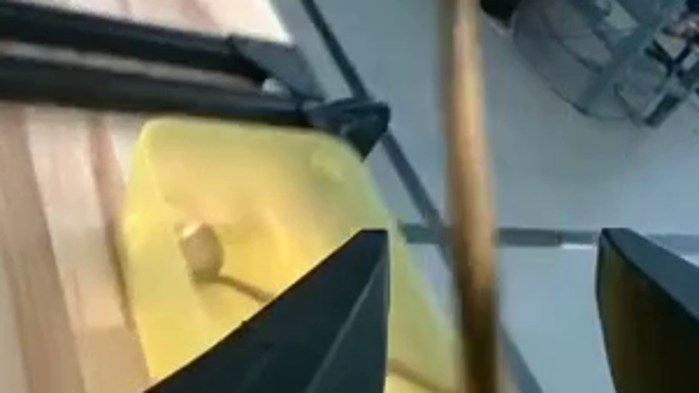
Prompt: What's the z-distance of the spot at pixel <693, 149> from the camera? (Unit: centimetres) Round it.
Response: 346

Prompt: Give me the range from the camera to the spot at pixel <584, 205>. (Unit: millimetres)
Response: 2563

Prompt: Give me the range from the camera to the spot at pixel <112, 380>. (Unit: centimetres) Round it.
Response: 35

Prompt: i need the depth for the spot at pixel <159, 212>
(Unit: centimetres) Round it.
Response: 35

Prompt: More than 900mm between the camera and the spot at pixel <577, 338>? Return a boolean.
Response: True

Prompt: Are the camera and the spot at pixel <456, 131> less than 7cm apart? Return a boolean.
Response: False

